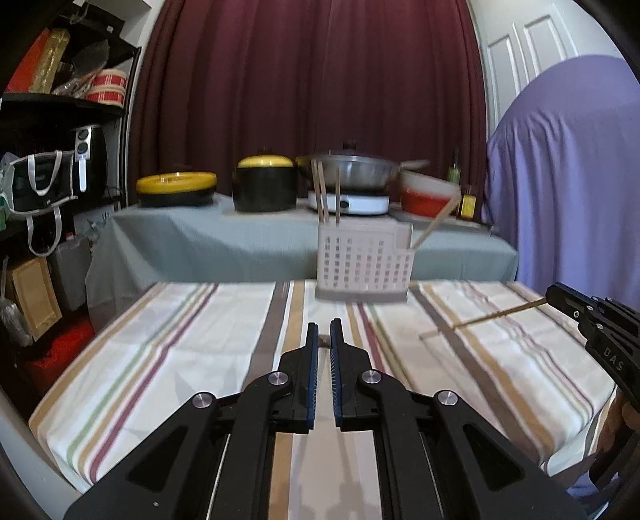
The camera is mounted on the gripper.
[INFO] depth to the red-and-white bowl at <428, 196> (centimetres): 67.7
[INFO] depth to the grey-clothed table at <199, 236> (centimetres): 57.8
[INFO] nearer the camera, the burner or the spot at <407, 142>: burner
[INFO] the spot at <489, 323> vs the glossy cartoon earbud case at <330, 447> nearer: Not in the image
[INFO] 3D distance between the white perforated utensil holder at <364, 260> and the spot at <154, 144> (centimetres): 115.1
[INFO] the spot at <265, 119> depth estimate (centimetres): 93.4
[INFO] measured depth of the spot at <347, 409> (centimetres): 6.7
